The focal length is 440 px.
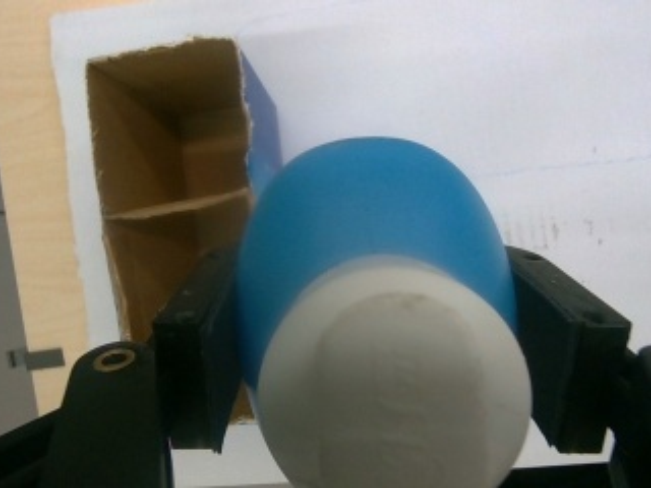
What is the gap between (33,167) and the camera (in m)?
0.469

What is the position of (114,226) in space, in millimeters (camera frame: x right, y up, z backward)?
(-136, 11, -285)

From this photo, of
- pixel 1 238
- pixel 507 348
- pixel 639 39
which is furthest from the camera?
pixel 1 238

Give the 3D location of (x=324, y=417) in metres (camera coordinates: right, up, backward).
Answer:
(0.000, -0.024, -0.061)

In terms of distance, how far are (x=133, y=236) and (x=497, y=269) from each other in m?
0.279

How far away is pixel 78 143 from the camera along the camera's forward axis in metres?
0.456

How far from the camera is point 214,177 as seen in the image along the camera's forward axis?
0.435 metres

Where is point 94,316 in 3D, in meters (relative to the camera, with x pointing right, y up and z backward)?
(-0.245, -0.077, -0.467)

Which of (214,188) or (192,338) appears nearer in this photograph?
(192,338)

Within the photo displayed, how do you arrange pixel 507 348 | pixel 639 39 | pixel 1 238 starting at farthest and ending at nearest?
pixel 1 238
pixel 639 39
pixel 507 348

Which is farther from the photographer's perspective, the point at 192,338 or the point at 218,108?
the point at 218,108

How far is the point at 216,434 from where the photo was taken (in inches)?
3.02

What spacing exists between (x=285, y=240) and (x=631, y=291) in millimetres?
470

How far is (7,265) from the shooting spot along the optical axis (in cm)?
119.0

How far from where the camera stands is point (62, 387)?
48.6 cm

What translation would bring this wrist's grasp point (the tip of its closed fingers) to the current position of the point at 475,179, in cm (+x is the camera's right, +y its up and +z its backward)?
(13.7, 7.1, -32.0)

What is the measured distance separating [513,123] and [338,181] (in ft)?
1.322

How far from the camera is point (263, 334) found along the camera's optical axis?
7.9 centimetres

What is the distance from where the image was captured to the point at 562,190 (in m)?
0.430

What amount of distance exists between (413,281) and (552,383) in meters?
0.037

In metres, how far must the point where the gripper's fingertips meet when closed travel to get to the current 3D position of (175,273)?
0.300

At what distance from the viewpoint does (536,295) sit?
8.2 cm

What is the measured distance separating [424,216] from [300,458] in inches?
1.78

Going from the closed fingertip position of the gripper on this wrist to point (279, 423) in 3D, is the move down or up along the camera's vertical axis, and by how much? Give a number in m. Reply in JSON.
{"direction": "down", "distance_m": 0.018}

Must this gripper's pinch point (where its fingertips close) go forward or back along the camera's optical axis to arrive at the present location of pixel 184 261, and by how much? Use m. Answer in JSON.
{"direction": "forward", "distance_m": 0.287}

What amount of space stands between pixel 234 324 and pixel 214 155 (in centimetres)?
37.4
